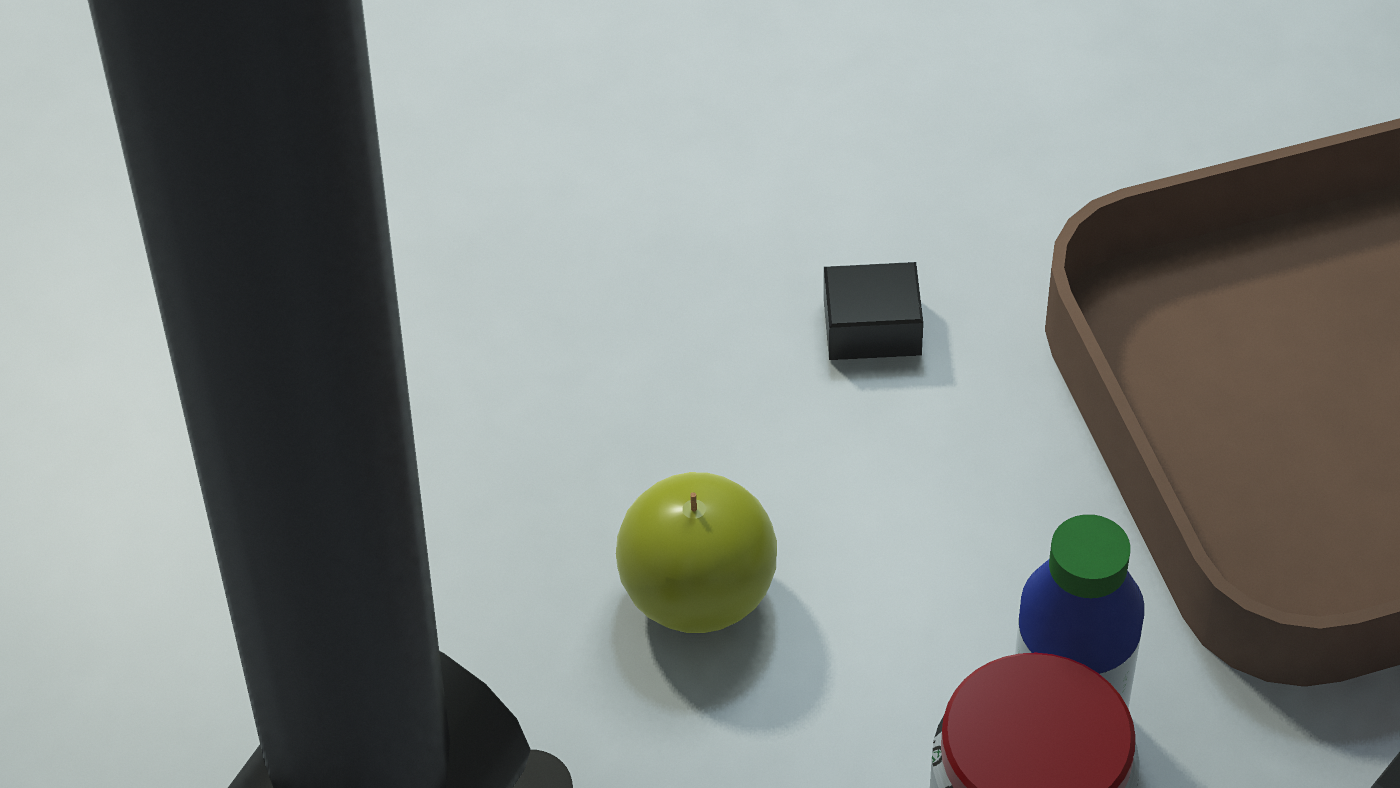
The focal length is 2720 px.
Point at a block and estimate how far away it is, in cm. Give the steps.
Location: (873, 311)
Edge pixels: (825, 313), (921, 308)
Size in pixels = sqrt((921 - 825)**2 + (313 - 308)**2) = 96 px
Actual size ~ 4.4 cm
Depth = focal length * actual size / size in pixels = 2720 * 4.4 / 96 = 124.7 cm
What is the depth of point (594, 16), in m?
1.411
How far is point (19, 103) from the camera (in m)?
1.385
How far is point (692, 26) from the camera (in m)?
1.404
